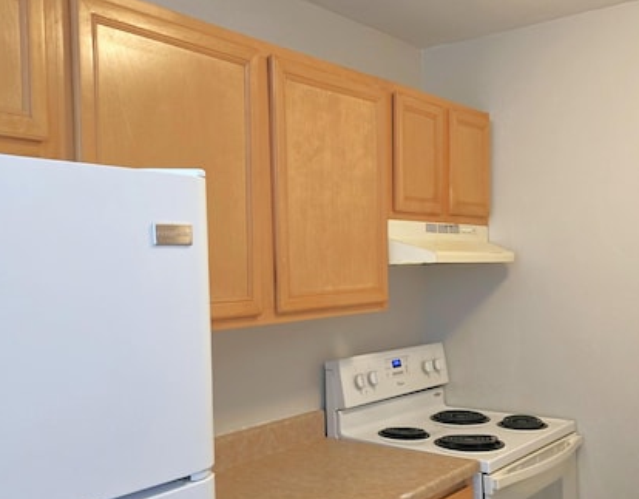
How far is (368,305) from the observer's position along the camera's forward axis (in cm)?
226

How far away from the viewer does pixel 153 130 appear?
5.22ft

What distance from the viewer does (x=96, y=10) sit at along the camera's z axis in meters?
1.49

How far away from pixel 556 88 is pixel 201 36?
1.63m

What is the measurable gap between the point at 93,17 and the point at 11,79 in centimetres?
25

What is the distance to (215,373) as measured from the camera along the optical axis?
2224mm

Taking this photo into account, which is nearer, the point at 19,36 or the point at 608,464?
the point at 19,36

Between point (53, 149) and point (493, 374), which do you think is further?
point (493, 374)

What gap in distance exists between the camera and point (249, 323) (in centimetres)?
184

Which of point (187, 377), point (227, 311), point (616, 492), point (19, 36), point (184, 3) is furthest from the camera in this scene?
point (616, 492)

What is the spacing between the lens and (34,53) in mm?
1359

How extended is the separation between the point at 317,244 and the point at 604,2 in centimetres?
147

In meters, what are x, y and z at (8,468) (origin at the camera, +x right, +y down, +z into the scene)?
(-0.36, 0.25, 0.82)

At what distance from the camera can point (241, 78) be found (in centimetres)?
184

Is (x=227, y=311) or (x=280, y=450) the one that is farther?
(x=280, y=450)

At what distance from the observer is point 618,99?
273cm

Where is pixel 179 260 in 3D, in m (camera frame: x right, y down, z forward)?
(-0.20, 0.02, 1.05)

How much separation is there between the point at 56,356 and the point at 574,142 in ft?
7.83

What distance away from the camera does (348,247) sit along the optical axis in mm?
2169

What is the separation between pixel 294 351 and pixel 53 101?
136 centimetres

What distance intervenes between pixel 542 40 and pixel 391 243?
1128mm

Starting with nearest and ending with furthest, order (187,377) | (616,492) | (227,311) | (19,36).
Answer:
1. (187,377)
2. (19,36)
3. (227,311)
4. (616,492)

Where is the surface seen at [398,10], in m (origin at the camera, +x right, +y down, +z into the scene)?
(0.28, -0.86, 2.71)
